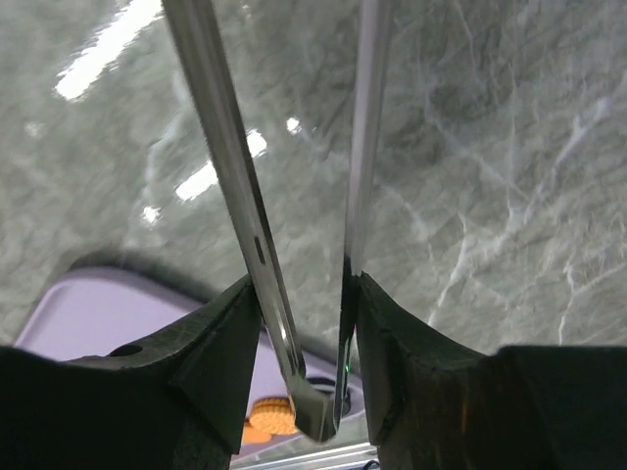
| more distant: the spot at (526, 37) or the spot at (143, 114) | spot at (143, 114) |
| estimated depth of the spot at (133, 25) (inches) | 4.7 |
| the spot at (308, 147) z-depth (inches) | 5.9 |
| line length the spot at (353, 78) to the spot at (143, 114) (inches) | 3.0 |
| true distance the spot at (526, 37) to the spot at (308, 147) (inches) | 3.2 |
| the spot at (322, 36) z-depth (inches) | 4.8 |
